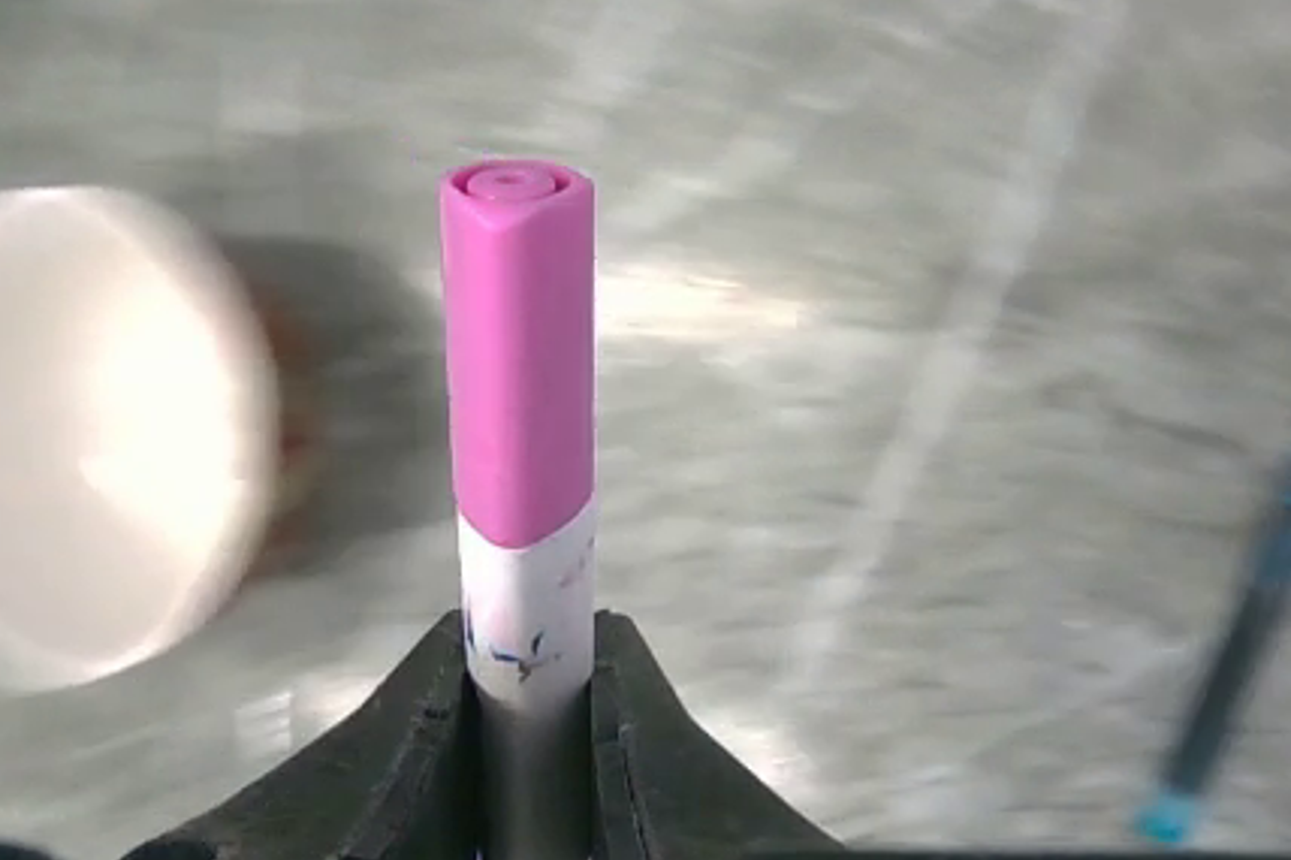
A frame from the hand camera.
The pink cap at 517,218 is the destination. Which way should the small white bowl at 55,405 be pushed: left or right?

right

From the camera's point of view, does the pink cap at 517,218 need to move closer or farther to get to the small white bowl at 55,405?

farther

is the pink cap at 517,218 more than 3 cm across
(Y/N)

N.

